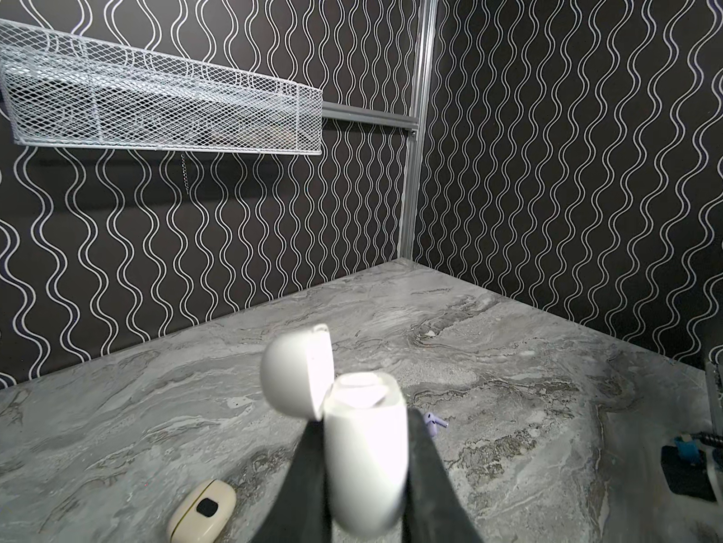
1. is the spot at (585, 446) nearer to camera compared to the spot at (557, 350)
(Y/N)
Y
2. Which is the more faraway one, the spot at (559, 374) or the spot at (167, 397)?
the spot at (559, 374)
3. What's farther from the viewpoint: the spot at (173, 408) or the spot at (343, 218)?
the spot at (343, 218)
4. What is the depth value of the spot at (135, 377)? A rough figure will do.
47 cm
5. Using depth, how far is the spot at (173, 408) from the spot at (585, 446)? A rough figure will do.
54 cm
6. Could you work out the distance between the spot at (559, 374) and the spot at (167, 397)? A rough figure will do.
61 cm
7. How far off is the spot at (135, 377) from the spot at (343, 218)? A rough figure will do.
54 cm
